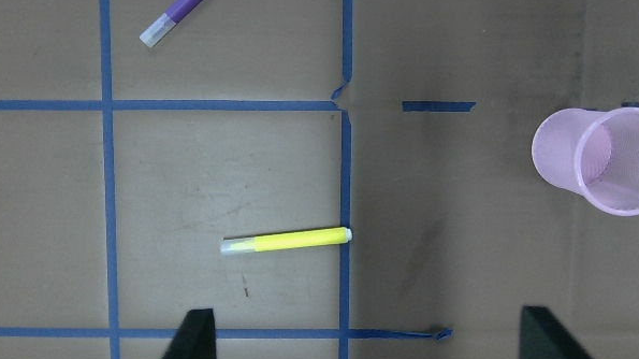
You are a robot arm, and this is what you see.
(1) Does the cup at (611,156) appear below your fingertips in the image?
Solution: nope
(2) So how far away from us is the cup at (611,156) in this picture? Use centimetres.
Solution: 49.8 centimeters
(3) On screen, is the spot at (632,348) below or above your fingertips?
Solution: below
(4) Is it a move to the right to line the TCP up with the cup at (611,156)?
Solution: yep
